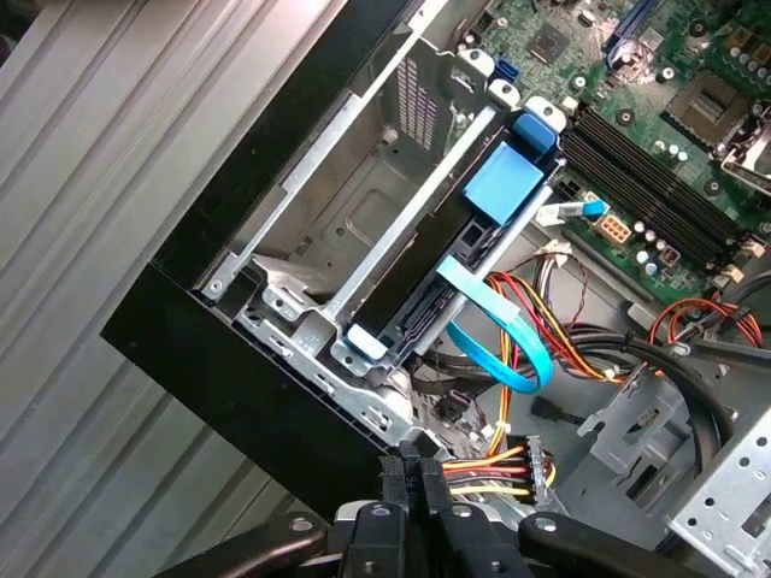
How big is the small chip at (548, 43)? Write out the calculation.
Physical size ≈ 2.4 cm
Opposite edges: (536, 58), (558, 31)
Size in pixels = √((558 − 536)² + (58 − 31)²) = 35 px
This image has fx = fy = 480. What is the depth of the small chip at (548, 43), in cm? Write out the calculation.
Distance = focal length × physical size ÷ size in pixels = 480 × 2.4 ÷ 35 = 32.9 cm
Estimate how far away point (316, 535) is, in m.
0.095
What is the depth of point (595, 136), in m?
0.311
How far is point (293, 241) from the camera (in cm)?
30.8
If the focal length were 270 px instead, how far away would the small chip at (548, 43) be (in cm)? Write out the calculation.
Distance = focal length × physical size ÷ size in pixels = 270 × 2.4 ÷ 35 = 18.5 cm
